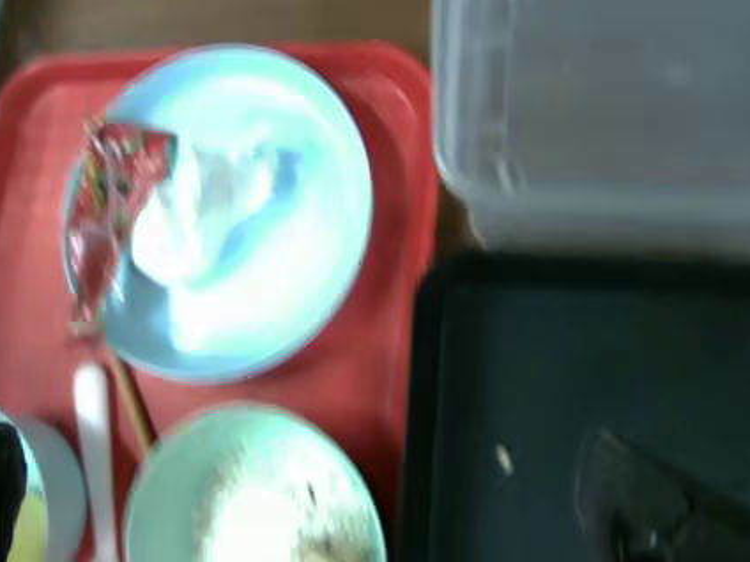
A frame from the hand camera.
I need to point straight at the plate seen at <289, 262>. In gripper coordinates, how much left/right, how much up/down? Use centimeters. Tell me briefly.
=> Move 1 cm left and 7 cm down.
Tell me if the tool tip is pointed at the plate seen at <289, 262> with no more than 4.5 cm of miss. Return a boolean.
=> False
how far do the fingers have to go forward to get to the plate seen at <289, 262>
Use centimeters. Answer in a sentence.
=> The forward offset of the plate seen at <289, 262> from the gripper's fingertips along the gripper's axis is 21 cm.
